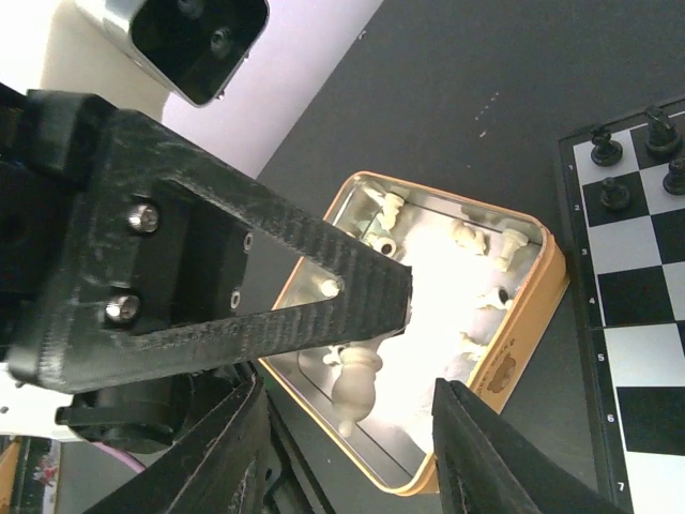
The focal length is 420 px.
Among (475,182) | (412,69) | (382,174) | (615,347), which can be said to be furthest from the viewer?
(412,69)

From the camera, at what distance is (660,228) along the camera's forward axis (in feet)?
0.770

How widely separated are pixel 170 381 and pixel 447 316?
224 mm

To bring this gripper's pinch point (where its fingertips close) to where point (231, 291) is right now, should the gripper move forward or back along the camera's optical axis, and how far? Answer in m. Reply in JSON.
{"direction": "forward", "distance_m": 0.039}

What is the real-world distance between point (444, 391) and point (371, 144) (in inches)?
15.53

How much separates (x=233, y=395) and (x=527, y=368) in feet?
0.775

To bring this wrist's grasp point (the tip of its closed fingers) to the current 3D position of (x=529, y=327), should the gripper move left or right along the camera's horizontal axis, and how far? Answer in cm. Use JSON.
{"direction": "right", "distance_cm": 11.2}

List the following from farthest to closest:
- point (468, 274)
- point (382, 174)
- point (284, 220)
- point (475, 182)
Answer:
point (382, 174)
point (475, 182)
point (468, 274)
point (284, 220)

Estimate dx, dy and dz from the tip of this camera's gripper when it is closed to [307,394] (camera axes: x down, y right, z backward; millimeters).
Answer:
(73, -27, -231)

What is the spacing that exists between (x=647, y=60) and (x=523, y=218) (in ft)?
0.536

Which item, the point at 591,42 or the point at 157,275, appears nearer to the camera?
the point at 157,275

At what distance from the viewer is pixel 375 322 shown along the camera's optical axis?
0.101 metres

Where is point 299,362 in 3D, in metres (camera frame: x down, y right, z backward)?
(0.095, -0.036, -0.382)

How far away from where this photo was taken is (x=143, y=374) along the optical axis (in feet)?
0.293

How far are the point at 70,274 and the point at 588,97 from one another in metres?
0.352

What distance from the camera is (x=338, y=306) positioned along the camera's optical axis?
100mm

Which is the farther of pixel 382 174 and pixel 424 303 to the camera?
pixel 382 174

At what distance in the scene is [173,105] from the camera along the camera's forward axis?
1.792 ft

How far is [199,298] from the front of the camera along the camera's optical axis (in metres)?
0.121

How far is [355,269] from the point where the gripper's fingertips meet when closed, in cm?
3.1

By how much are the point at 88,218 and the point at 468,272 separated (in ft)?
0.893

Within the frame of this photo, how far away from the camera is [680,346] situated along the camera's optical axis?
0.210 m

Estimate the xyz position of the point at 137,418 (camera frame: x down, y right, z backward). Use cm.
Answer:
(11.6, -14.6, -30.2)

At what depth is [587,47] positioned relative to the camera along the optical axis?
326 millimetres

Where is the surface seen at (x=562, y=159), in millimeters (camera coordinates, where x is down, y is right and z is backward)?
(-69, 156, -289)

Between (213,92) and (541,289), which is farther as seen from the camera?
(541,289)

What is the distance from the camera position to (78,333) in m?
0.087
